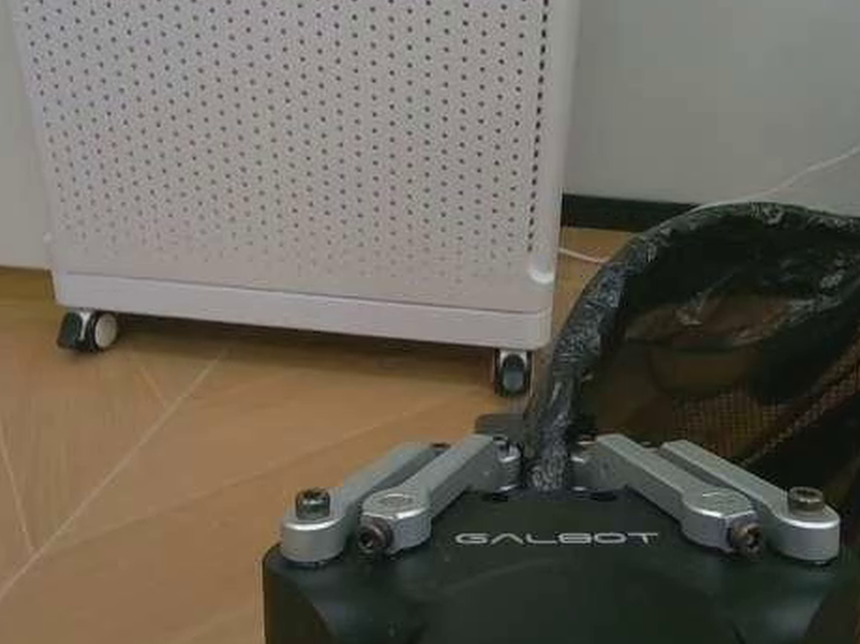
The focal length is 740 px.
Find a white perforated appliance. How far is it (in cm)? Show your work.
Pixel: (295, 12)
Endpoints: (25, 73), (568, 73)
Span in the image = 568 - 25 = 543 px
Real span: about 53.3 cm
Distance = focal length * real span / span in the image = 740 * 53.3 / 543 = 72.6 cm
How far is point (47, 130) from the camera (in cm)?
74.4
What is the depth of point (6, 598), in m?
0.540
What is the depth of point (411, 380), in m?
0.825
